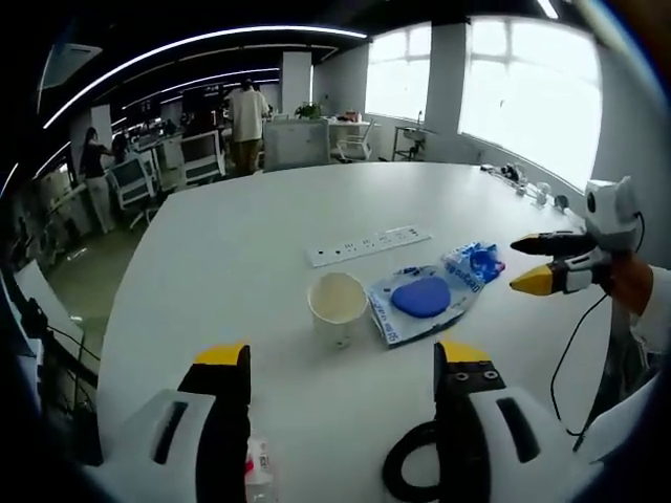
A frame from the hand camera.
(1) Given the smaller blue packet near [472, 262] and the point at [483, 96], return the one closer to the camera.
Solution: the smaller blue packet near [472, 262]
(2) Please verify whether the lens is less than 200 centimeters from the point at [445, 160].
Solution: no
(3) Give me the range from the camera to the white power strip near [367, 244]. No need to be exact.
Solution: roughly 46 centimeters
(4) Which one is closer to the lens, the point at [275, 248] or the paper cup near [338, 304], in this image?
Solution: the paper cup near [338, 304]
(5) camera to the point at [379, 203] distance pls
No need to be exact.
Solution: roughly 62 centimeters
